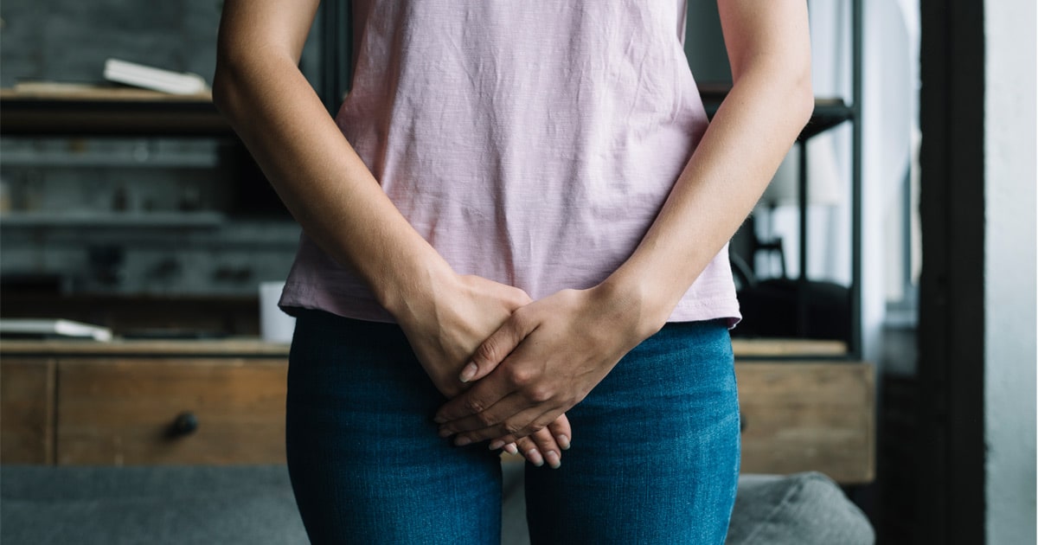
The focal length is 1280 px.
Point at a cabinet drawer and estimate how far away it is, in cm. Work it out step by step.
Location: (166, 398)
Edge pixels: (58, 412), (282, 410)
Size in pixels = √((282 − 58)² + (412 − 410)²) = 224 px
True size ≈ 37.7 cm
Depth = focal length × true size / size in pixels = 1280 × 37.7 / 224 = 215.4 cm
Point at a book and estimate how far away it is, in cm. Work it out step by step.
Location: (154, 78)
Edge pixels: (105, 68), (208, 87)
Size in pixels = √((208 − 105)² + (87 − 68)²) = 105 px
True size ≈ 19.1 cm
Depth = focal length × true size / size in pixels = 1280 × 19.1 / 105 = 232.8 cm
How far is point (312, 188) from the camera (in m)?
1.03
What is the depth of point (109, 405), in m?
2.14
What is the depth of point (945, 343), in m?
2.39
